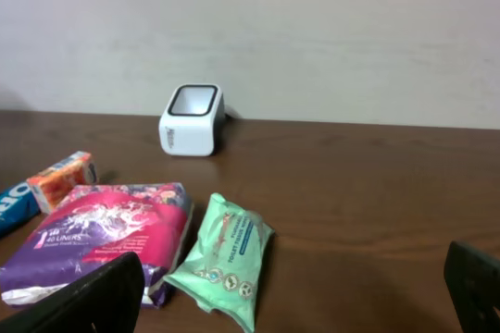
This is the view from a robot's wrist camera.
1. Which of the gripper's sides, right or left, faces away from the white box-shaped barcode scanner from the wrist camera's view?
Right.
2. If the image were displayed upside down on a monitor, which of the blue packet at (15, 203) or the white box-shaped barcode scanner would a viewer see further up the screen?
The blue packet.
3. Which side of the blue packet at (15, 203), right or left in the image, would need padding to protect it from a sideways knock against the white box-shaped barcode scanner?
Right.
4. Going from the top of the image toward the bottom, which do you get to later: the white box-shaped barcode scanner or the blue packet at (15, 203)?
The blue packet.
